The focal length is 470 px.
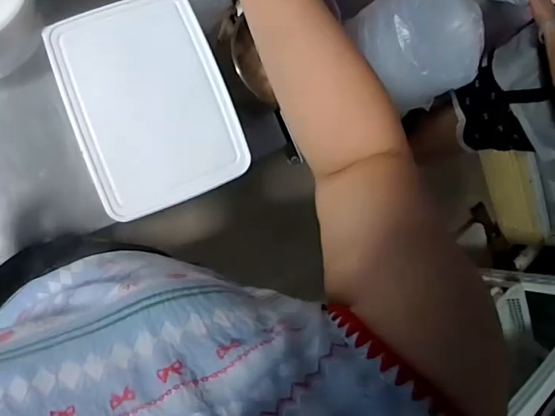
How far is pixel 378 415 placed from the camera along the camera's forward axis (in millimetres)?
206

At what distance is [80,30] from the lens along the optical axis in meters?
0.494

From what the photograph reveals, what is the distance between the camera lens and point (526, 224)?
6.237ft

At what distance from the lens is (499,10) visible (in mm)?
1034

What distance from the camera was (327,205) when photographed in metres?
0.392

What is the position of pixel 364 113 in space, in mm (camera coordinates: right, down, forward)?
(71, -70, 362)

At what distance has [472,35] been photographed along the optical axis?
619 mm

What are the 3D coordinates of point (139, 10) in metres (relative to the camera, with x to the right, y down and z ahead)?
(-0.162, -0.243, 0.516)

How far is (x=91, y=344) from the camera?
28.6 cm

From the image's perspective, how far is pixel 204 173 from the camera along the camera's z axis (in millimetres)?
562

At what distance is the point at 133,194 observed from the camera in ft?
1.743
